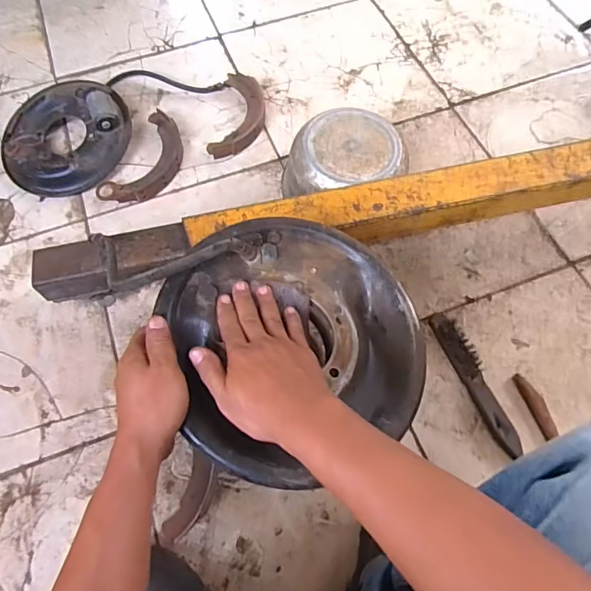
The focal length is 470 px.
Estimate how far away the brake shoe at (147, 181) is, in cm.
96.1
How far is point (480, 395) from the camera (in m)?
0.722
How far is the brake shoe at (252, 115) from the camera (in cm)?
99.7
